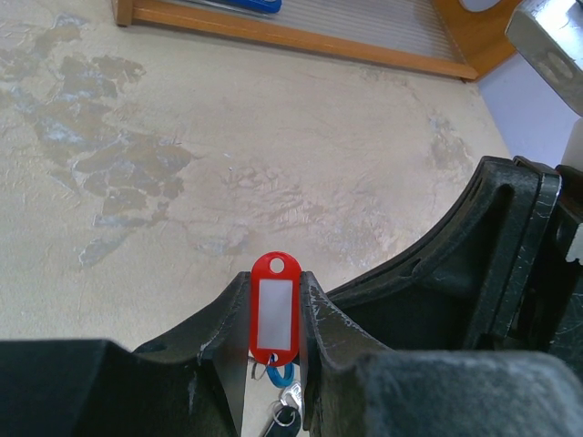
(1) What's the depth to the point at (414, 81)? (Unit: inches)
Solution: About 18.8 inches
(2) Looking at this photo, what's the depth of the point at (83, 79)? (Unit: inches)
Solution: About 10.5 inches
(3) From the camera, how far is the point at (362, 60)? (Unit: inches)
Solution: About 17.3 inches
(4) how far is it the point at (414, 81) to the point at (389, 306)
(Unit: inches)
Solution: About 16.9 inches
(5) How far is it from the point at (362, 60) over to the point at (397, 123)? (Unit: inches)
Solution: About 3.6 inches
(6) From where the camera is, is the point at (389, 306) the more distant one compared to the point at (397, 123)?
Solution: Nope
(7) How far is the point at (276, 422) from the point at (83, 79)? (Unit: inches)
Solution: About 11.5 inches
